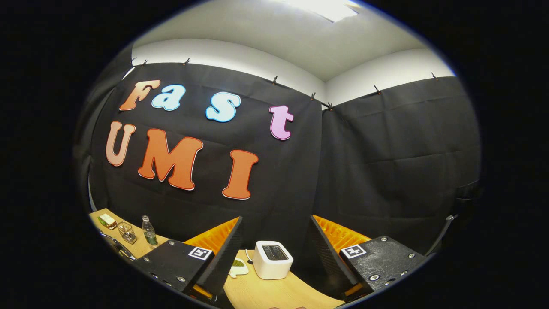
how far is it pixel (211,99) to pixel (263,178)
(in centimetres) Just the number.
65.8

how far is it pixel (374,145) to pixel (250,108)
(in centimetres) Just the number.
92.3

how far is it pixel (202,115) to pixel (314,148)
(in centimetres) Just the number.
87.0

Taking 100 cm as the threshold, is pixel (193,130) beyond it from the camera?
nope

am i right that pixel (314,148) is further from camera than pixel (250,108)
yep

